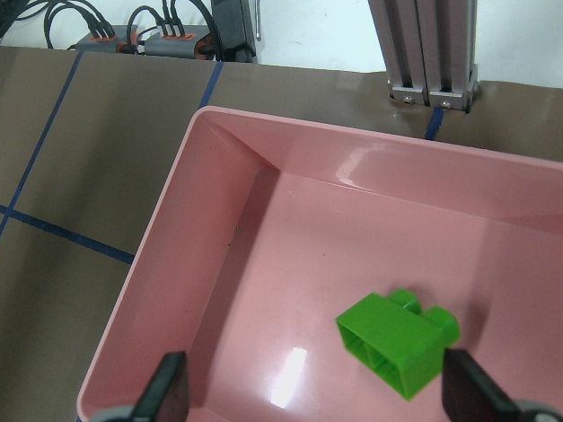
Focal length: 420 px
Distance of the spot at pixel [55, 387] from the lens in cm?
43.3 centimeters

Where along the depth axis is the spot at pixel [521, 294], counting from the camera in cm?
29.5 centimeters

What's farther from the viewpoint: the spot at pixel [48, 194] or the spot at pixel [444, 174]?
the spot at pixel [48, 194]

please estimate depth for the spot at pixel [52, 252]
Answer in cm.
48.9 centimeters

How far is the spot at pixel [426, 39] located from the spot at pixel [444, 174] in cm?
9.3 centimeters

